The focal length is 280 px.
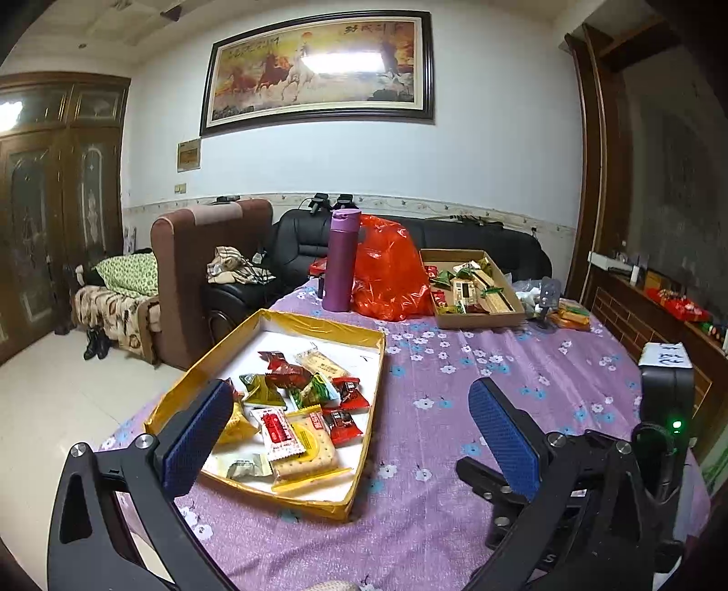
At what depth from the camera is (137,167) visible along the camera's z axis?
2199 millimetres

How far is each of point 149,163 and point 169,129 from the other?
0.447 metres

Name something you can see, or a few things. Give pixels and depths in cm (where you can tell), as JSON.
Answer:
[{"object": "yellow-rimmed tray", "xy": [377, 362]}, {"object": "large cracker pack", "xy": [310, 448], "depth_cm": 25.5}, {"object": "purple flask", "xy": [341, 262], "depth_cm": 59.3}, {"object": "brown cardboard box", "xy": [478, 321], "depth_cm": 54.0}, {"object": "red-and-white packet", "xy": [276, 428], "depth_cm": 26.1}, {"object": "red plastic bag", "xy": [391, 268], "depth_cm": 59.5}]

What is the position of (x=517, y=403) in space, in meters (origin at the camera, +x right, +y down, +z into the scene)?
(0.255, 0.160, 0.351)

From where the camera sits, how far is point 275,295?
63.53 inches

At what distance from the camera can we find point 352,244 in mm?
590

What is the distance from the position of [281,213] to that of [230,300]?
953 millimetres

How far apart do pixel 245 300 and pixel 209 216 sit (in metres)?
0.518

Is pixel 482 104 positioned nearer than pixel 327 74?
Yes

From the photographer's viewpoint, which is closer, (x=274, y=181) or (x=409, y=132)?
(x=409, y=132)

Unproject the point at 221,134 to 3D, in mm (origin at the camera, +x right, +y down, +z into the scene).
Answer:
(-1098, -1399, 1914)

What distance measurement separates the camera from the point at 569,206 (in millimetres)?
1517

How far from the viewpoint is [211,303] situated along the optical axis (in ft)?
4.690

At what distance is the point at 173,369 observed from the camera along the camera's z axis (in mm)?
1485

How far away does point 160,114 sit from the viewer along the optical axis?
6.322ft

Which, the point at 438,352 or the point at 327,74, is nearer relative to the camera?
the point at 438,352

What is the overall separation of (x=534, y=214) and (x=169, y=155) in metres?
3.238

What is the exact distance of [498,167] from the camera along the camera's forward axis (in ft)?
5.198
